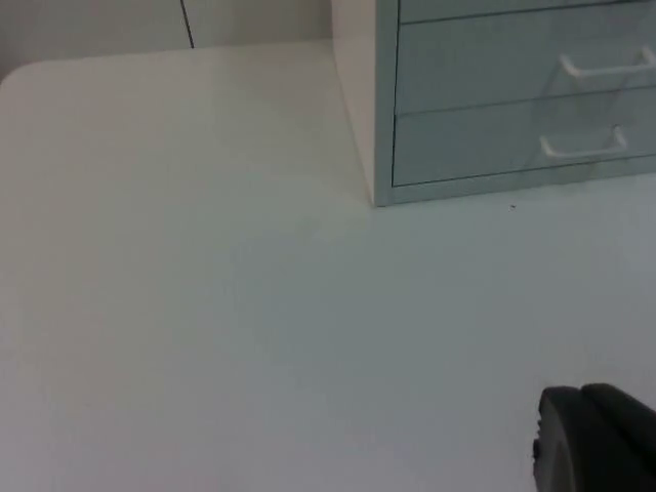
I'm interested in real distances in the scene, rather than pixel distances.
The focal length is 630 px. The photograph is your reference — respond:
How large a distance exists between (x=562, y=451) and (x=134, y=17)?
735 millimetres

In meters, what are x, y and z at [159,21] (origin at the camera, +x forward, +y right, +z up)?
(0.725, -0.197, 0.270)

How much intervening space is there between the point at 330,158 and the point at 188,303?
0.209 m

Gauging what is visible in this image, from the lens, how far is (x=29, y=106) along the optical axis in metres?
0.687

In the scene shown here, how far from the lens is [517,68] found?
1.553 feet

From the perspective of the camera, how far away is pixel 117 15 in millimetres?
715

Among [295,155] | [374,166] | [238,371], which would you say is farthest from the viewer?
[295,155]

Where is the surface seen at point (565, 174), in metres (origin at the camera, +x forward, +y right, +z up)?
(0.563, 0.207, 0.074)

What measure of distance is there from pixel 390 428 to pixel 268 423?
0.082 meters

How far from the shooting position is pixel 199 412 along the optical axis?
435 mm

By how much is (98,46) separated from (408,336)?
52.3cm

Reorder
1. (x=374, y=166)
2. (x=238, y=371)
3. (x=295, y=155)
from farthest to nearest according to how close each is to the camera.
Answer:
(x=295, y=155) > (x=374, y=166) > (x=238, y=371)

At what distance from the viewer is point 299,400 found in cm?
43.9

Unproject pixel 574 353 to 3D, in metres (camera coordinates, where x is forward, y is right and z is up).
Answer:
(0.457, 0.175, -0.069)

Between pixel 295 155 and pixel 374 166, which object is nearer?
pixel 374 166

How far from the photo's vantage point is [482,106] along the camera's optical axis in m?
0.496

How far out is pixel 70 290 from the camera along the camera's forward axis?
512 millimetres

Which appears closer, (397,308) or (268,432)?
(268,432)

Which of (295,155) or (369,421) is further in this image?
(295,155)

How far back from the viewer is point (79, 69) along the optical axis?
2.411 ft

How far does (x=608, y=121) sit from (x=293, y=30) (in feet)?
1.279

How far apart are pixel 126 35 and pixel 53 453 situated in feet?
1.648

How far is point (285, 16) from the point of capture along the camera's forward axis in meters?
0.738
